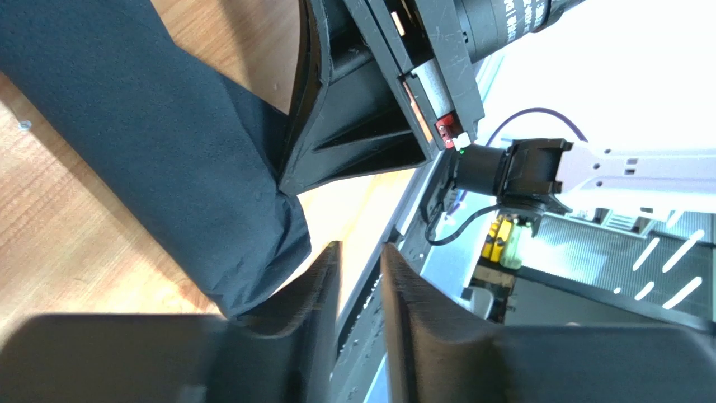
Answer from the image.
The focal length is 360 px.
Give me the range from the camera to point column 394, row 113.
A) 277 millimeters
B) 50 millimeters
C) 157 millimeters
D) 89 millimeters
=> C)
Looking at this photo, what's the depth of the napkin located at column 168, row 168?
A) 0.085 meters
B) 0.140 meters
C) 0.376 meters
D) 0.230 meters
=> B)
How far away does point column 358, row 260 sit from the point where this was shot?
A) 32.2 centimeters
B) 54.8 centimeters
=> A)
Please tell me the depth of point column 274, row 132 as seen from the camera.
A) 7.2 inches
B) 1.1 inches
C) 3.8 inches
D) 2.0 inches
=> A)
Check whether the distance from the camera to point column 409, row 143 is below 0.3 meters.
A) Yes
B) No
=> A)
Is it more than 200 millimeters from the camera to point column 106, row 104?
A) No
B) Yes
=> A)
